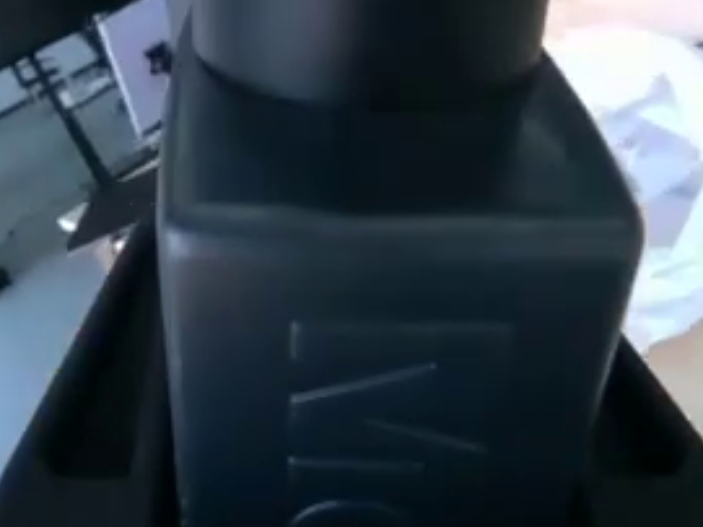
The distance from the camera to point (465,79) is 0.07 metres.
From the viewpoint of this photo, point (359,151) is 0.07 metres away.
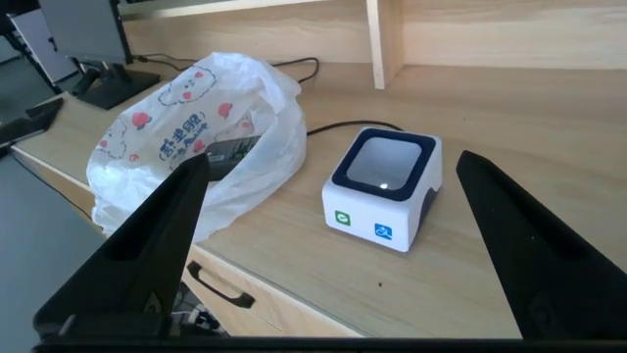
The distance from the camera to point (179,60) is 0.97 metres.
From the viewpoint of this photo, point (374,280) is 0.30 metres away.
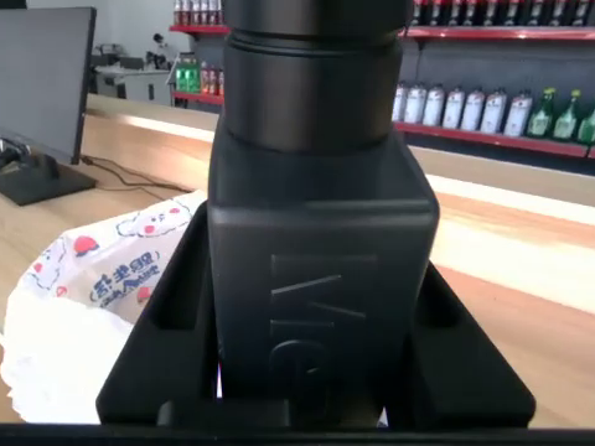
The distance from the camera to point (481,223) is 0.59 metres.
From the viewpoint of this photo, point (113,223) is 0.49 metres away.
